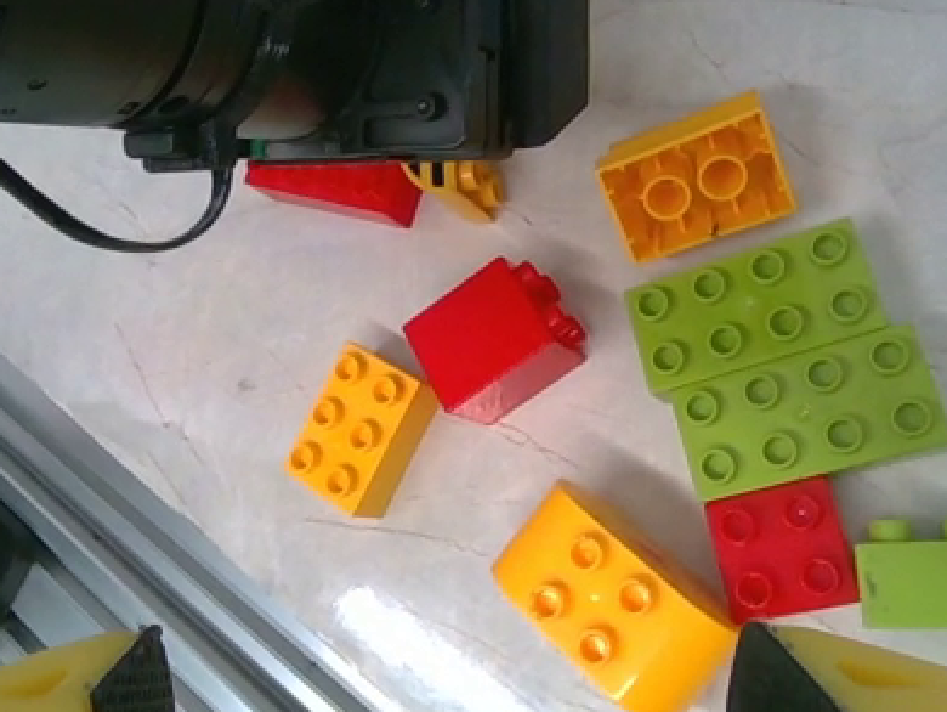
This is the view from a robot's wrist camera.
Q: In the photo, does the orange rounded brick near (x=615, y=603) need to be moved right or left to come in line with the stationary gripper?
A: left
Q: quick one: does the orange rounded brick near (x=615, y=603) move right or left to get to the orange flat brick near (x=363, y=428)?
A: left
Q: Horizontally speaking, would a leftward step take the gripper away from the red block near (x=496, y=338)? (Y/N)
A: Y
